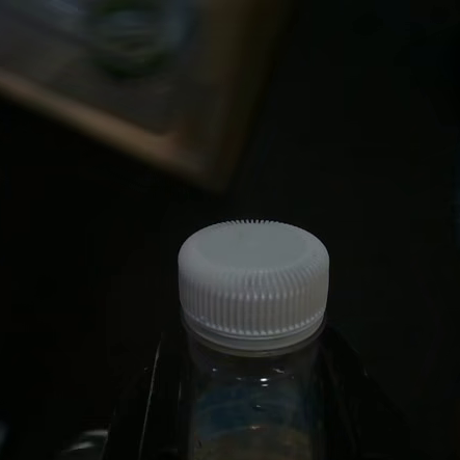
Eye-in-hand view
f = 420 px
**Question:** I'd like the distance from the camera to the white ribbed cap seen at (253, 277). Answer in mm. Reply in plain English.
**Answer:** The distance between the lens and the white ribbed cap seen at (253, 277) is 68 millimeters.

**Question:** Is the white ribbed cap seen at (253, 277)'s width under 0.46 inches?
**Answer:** no

